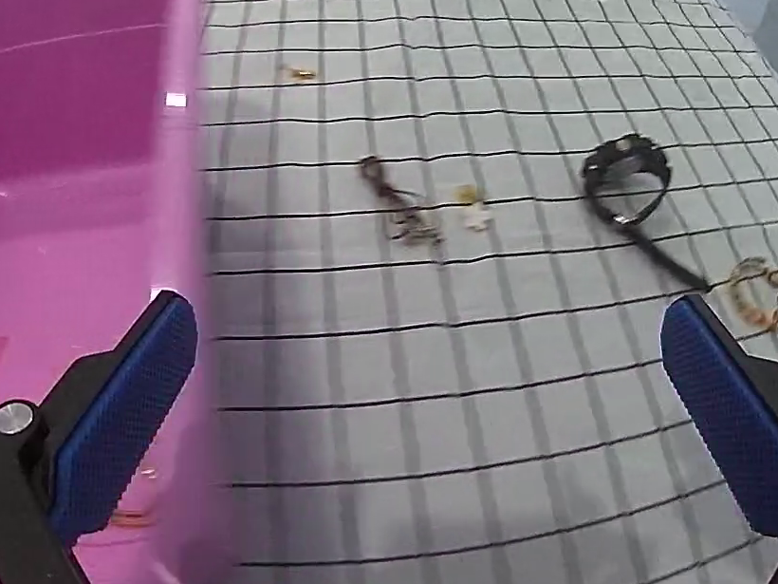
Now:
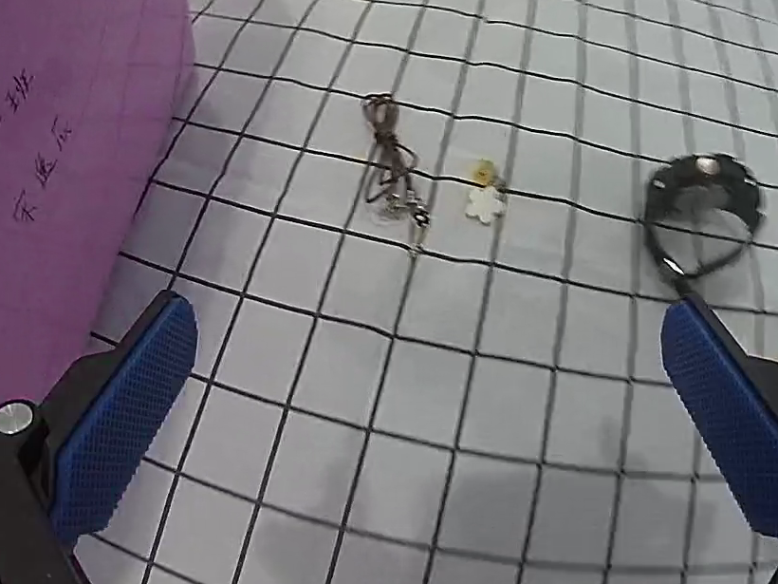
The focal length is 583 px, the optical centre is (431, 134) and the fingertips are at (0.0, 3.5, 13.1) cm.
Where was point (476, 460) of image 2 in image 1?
[546, 387]
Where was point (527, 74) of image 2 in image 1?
[464, 114]
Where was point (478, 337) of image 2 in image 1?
[510, 307]
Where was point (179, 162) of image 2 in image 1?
[230, 252]
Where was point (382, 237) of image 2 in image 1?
[414, 260]
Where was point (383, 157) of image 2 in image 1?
[391, 204]
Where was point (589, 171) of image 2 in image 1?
[537, 172]
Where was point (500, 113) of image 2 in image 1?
[458, 148]
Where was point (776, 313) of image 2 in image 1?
[700, 232]
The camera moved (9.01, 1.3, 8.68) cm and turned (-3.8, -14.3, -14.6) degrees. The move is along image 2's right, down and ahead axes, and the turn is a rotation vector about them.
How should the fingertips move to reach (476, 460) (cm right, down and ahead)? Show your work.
Same point in image 1: (546, 387)
Lens distortion: large, but it has little effect on this depth
Corrected for the turn = (546, 387) rotated by (3.8, 14.3, 14.6) degrees = (633, 398)
Parallax in x = 633 - 476 = 157 px
Pixels from centre = 633 - 431 = 202 px
Depth = (focal length · move right - pixels from centre · move ahead) / parallax = (583 · 9.01 - 202 · 8.68) / 157 = (5252.83 - 1753.36) / 157 = 3499.47 / 157 = 22.3 cm
Right of the camera ≈ 2.0 cm
Down from the camera ≈ 14.1 cm
From the fingertips = (right, down, depth) - fingertips = (2.0, 14.1, 22.3) - (0.0, 3.5, 13.1) = (2.0, 10.6, 9.2) cm
If I closed now, would that point be between the fingertips? no
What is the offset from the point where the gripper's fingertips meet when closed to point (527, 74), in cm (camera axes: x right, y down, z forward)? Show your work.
Same point in image 1: (464, 114)
Lens distortion: small
Corrected for the turn = (464, 114) rotated by (3.8, 14.3, 14.6) degrees = (624, 102)
Parallax in x = 624 - 527 = 97 px
Pixels from centre = 624 - 431 = 193 px
Depth = (focal length · move right - pixels from centre · move ahead) / parallax = (583 · 9.01 - 193 · 8.68) / 97 = (5252.83 - 1675.24) / 97 = 3577.59 / 97 = 36.9 cm
Right of the camera = (x - centre x) · depth / focal length = (527 - 431) · 36.9 / 583 = 6.1 cm
Down from the camera = (y - centre y) · depth / focal length = (74 - 134) · 36.9 / 583 = -3.8 cm
From the fingertips = (right, down, depth) - fingertips = (6.1, -3.8, 36.9) - (0.0, 3.5, 13.1) = (6.1, -7.3, 23.8) cm
If I closed now, would that point be between the fingertips? no
